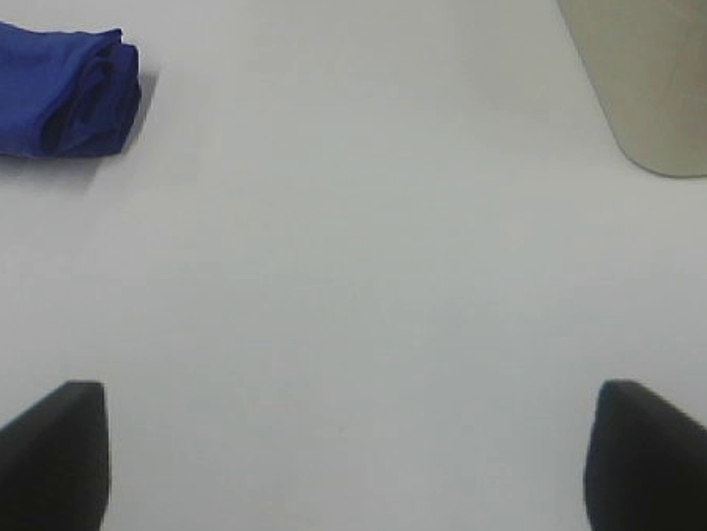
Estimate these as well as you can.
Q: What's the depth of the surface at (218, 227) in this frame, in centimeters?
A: about 44.1 cm
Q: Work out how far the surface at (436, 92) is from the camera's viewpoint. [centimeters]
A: about 50.6 cm
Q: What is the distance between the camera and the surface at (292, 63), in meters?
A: about 0.520 m
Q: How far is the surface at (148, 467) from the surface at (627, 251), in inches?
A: about 10.7 in
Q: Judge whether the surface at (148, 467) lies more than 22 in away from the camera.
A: no
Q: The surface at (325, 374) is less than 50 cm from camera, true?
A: yes
